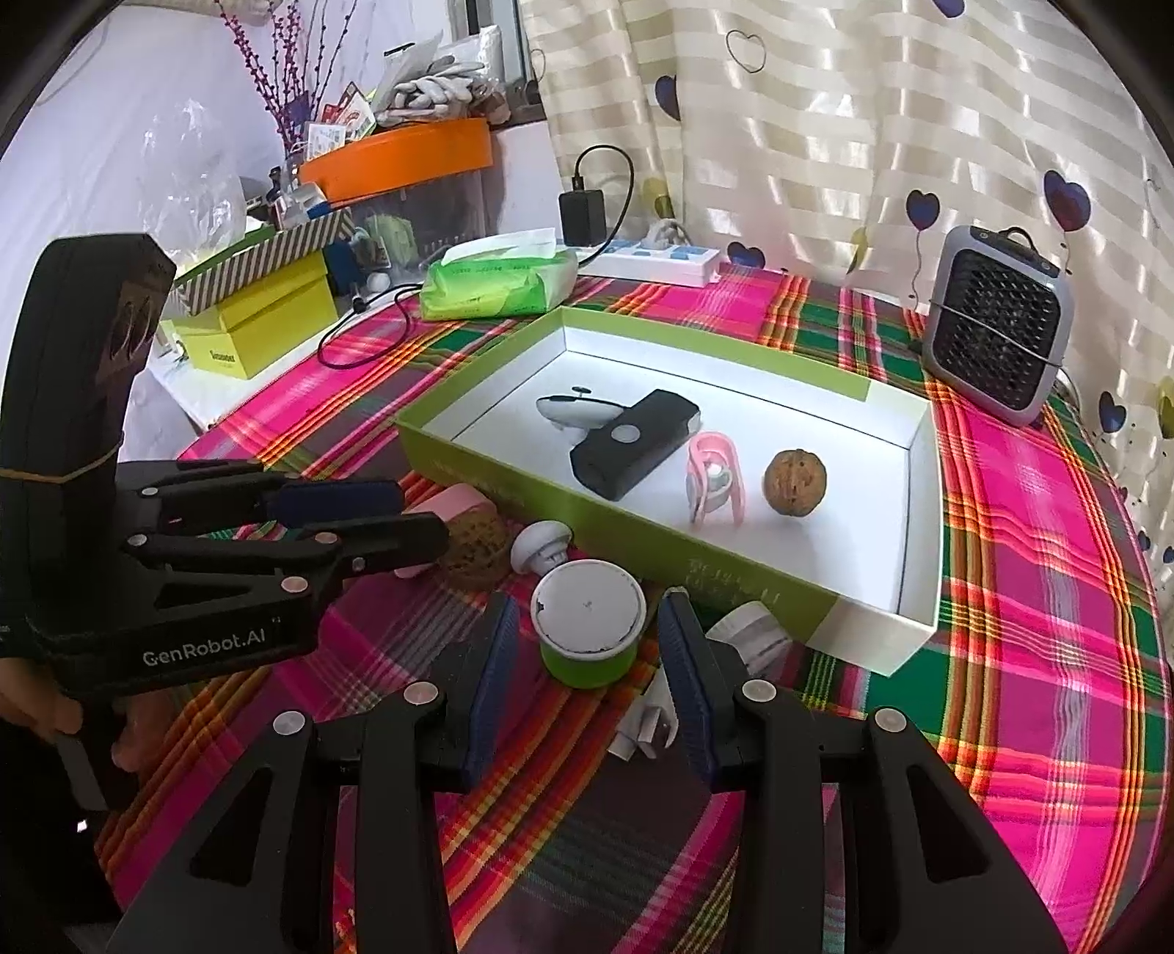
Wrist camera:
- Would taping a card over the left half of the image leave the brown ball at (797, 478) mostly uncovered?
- yes
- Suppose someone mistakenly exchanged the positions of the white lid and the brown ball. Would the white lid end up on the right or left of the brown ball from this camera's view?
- right
